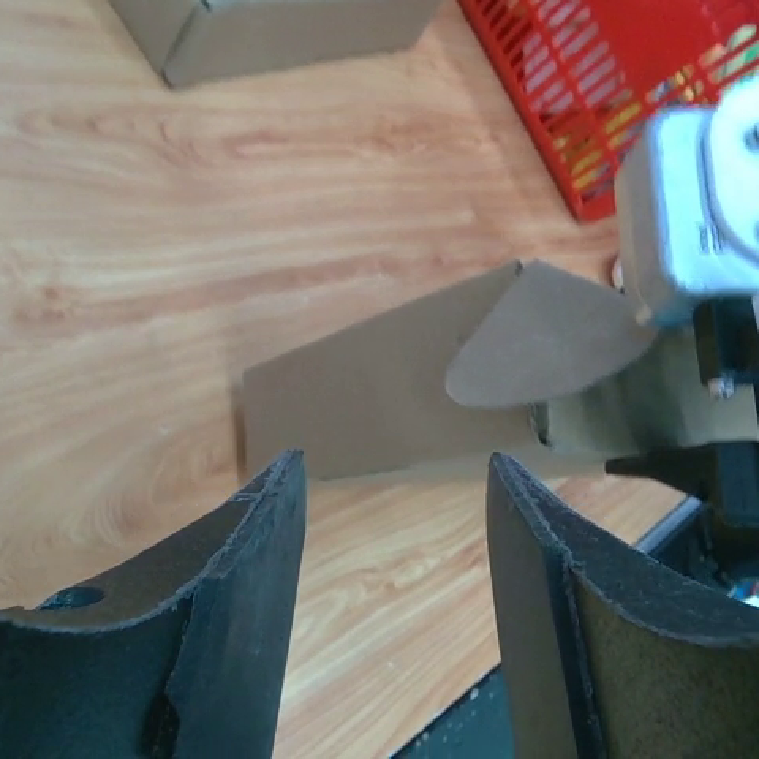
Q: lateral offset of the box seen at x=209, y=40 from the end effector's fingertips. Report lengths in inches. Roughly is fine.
Just about 4 in to the left.
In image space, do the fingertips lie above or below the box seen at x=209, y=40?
The fingertips appear below the box seen at x=209, y=40 in the shot.
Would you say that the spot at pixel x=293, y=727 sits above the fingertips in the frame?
No.
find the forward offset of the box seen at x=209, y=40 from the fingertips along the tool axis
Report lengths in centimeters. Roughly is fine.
Roughly 32 cm.
